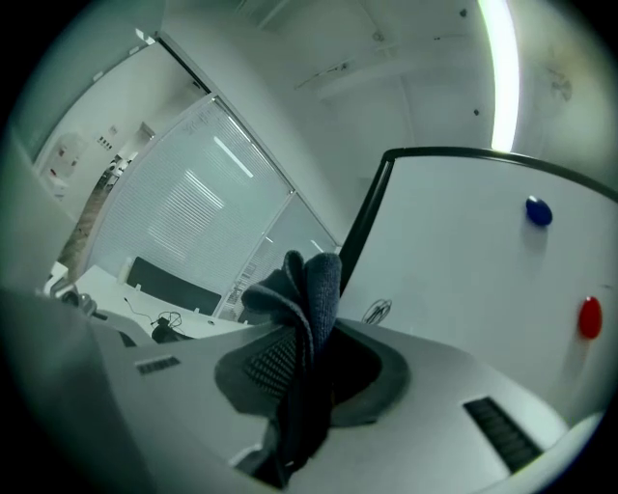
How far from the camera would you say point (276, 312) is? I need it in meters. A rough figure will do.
Looks like 0.09 m.
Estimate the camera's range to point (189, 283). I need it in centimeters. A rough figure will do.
About 101 cm from the camera.
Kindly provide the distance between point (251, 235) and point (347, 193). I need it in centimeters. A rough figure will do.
174 cm
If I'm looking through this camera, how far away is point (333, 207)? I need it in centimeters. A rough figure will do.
The camera is 222 cm from point (333, 207).
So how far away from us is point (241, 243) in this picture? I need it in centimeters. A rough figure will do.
Maybe 134 cm.
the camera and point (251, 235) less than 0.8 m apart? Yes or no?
no
